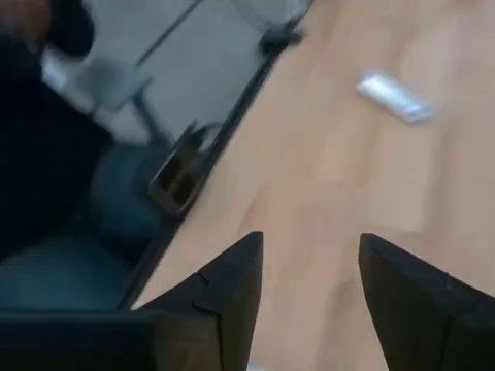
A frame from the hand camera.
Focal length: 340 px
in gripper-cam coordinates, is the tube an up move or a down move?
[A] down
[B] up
B
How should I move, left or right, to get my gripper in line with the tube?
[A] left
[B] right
B
